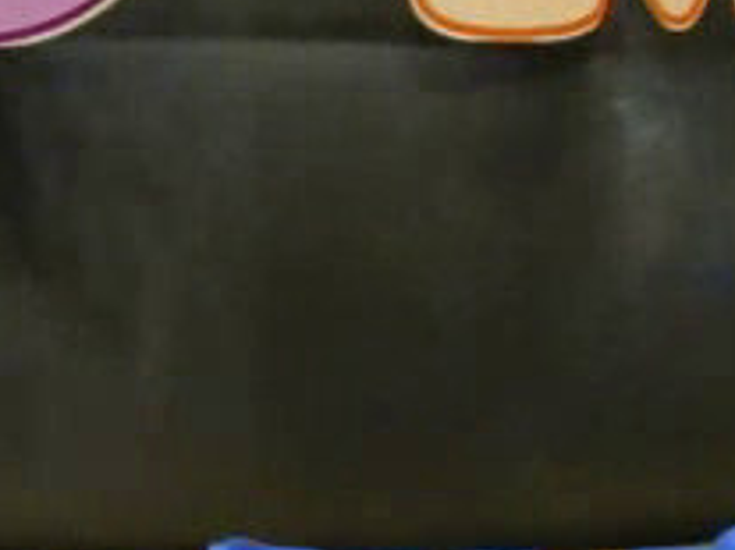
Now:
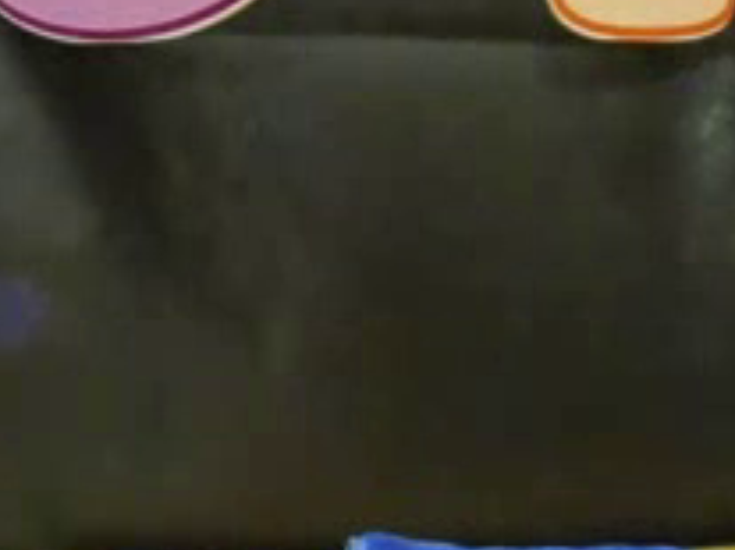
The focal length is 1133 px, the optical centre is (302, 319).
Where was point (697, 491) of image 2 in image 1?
[573, 495]
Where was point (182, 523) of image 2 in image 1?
[54, 528]
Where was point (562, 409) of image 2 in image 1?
[432, 413]
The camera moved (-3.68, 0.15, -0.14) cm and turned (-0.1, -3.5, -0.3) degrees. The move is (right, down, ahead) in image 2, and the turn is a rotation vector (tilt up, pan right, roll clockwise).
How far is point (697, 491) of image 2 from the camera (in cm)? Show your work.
Same point in image 1: (573, 495)
Lens distortion: too large to triangulate
Estimated depth ≈ 63.2 cm
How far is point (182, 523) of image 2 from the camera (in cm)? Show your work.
Same point in image 1: (54, 528)
Lens distortion: too large to triangulate
Estimated depth ≈ 64.9 cm
